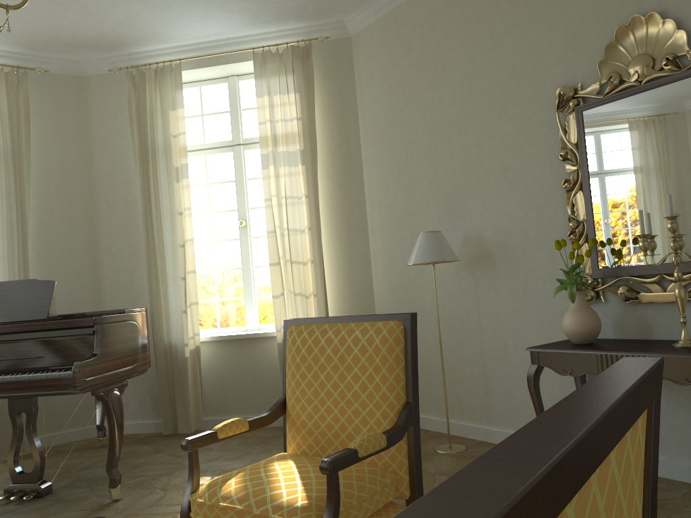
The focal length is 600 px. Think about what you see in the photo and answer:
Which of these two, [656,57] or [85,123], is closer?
[656,57]

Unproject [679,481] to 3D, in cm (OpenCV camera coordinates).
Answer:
(182, 121, 326)

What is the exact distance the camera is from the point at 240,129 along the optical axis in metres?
5.92

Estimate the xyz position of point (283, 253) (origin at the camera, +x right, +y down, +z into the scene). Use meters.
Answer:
(-0.56, -0.05, 5.40)

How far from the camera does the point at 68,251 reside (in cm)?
567

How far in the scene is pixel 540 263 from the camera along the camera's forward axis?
394 cm

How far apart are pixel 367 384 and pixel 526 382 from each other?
2.17m

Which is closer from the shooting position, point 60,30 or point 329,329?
point 329,329

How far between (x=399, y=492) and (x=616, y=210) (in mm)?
2197

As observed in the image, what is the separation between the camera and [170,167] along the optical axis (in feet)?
18.1

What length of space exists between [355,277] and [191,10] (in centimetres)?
265

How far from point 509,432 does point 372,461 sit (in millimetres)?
2270

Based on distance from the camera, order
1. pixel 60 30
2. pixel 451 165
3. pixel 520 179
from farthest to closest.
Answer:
1. pixel 60 30
2. pixel 451 165
3. pixel 520 179

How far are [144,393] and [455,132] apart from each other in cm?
372

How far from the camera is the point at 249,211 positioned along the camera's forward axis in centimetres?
589

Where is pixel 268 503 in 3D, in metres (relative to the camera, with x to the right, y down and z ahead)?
(-0.24, 0.77, 1.88)

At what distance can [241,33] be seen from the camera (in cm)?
547

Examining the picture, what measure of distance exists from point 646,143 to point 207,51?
3999 millimetres

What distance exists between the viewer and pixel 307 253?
17.4 feet

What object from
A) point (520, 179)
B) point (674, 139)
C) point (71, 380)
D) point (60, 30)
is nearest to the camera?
point (674, 139)

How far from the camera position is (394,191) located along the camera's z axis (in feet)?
16.7

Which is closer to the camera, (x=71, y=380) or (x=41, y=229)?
(x=71, y=380)

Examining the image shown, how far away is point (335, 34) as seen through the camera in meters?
5.48
